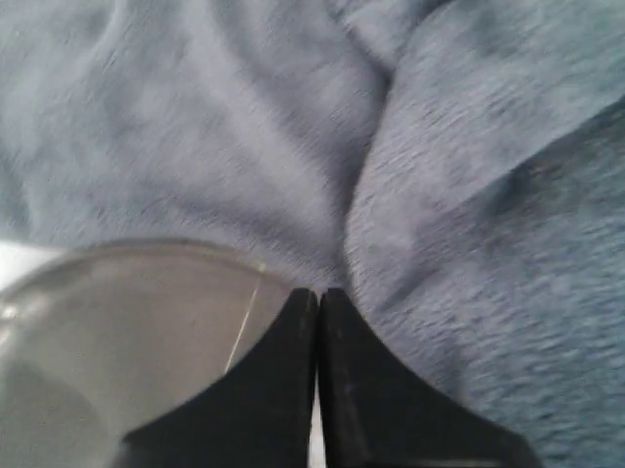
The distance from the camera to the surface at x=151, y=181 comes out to 8 inches.
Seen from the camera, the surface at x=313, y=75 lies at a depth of 8 inches.
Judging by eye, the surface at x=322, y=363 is 4 inches from the camera.
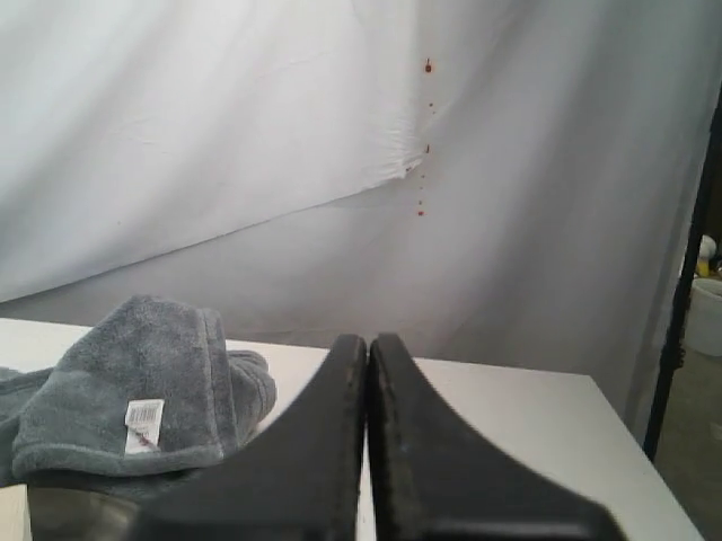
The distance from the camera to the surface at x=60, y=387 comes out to 20 inches.
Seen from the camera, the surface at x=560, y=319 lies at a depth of 41 inches.
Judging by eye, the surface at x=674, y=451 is 78 inches from the camera.
